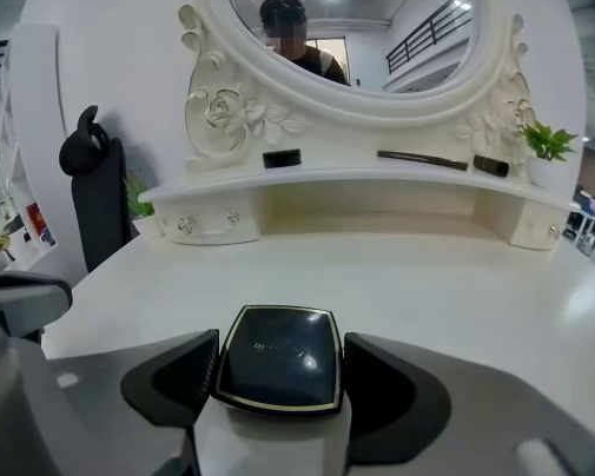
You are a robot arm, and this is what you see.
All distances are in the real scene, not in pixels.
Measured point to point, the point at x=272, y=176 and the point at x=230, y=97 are 18 centimeters apart.
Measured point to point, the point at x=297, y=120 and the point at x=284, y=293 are 25 centimeters apart.
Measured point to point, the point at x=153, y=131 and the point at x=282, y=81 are 38 centimeters apart.
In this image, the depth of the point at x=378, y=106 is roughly 21 centimeters.
